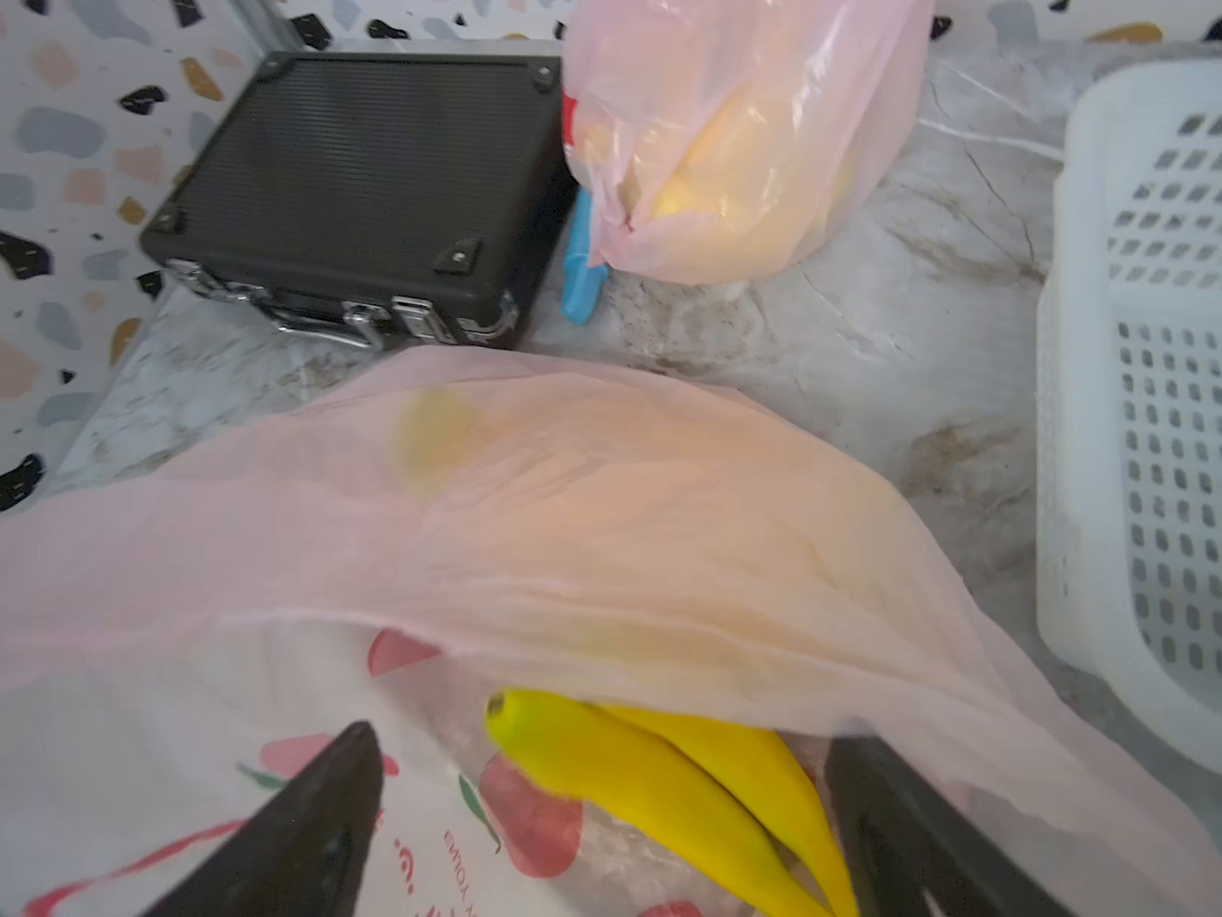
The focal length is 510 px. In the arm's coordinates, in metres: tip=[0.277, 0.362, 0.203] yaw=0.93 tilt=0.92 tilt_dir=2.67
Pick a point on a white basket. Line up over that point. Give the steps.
White basket: pixel (1195, 300)
Where the gripper would land: (684, 728)
Error right in the image ≈ 0.271 m
Error up in the image ≈ 0.187 m
Image right, in the arm's axes = (cos(yaw), sin(yaw)) = (cos(0.93), sin(0.93)) = (0.598, 0.802)
Image up, in the arm's axes = (-sin(yaw), cos(yaw)) = (-0.802, 0.598)
Move = error right · image right + error up · image up = 0.271 · (0.598, 0.802) + 0.187 · (-0.802, 0.598) = (0.012, 0.329) m
Goal = tip + move = (0.277, 0.362) + (0.012, 0.329) = (0.289, 0.691) m
Distance to move = √(0.012² + 0.329²) = 0.329 m
Lined up already (within 0.02 m)? 0.329 ≥ 0.02, so no
